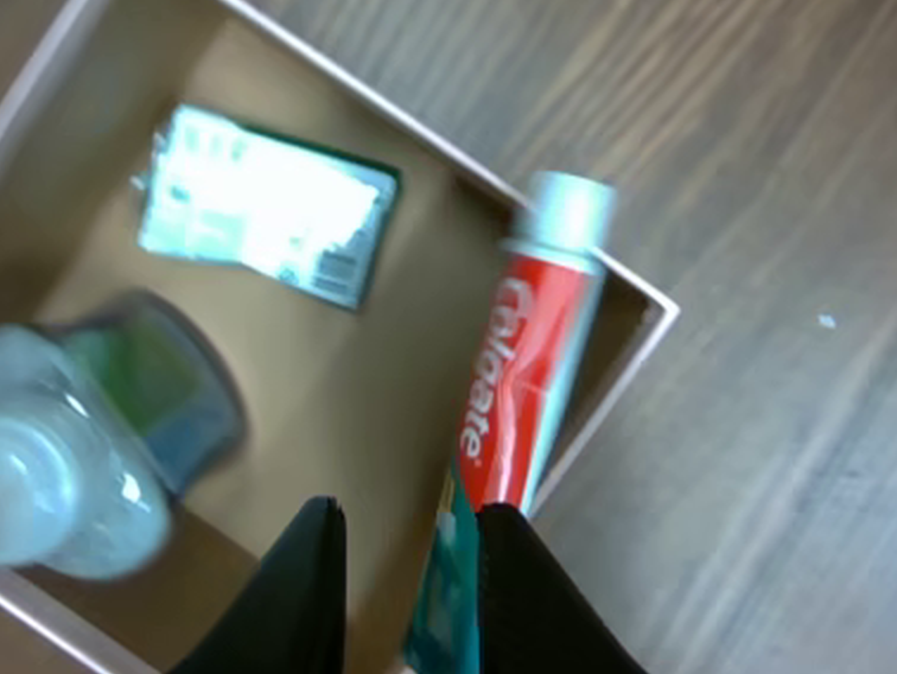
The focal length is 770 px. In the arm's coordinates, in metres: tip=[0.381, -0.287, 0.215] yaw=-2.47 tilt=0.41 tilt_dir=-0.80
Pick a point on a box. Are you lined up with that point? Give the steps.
Box: at (24, 252)
Spot straight below the gripper: (438, 313)
Gap right in the image ≈ -0.147 m
Gap up in the image ≈ 0.026 m
Image right, in the arm's axes = (cos(yaw), sin(yaw)) = (cos(-2.47), sin(-2.47)) = (-0.783, -0.622)
Image up, in the arm's axes = (-sin(yaw), cos(yaw)) = (0.622, -0.783)
Move = gap right × image right + gap up × image up = -0.147 × (-0.783, -0.622) + 0.026 × (0.622, -0.783) = (0.131, 0.071) m
New position = tip + move = (0.381, -0.287) + (0.131, 0.071) = (0.512, -0.216) m
Length of the move = √(0.131² + 0.071²) = 0.149 m
Lined up (within 0.02 m)? 0.149 ≥ 0.02, so no
